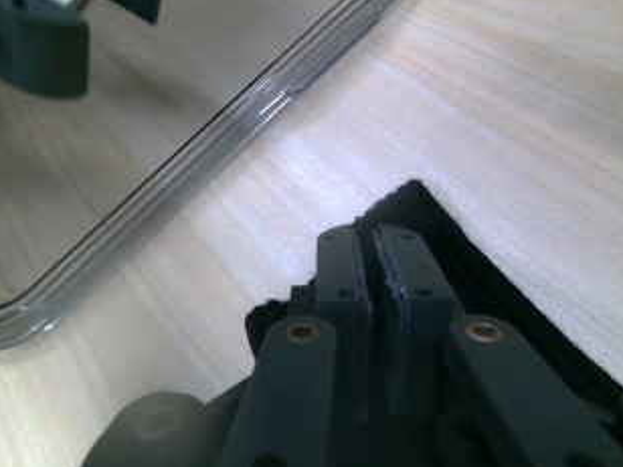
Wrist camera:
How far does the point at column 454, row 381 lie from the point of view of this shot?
62 millimetres

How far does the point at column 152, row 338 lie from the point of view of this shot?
129 millimetres

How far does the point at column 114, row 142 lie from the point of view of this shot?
167 millimetres

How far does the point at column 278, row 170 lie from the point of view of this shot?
139 millimetres

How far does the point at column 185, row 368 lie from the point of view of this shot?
122 millimetres

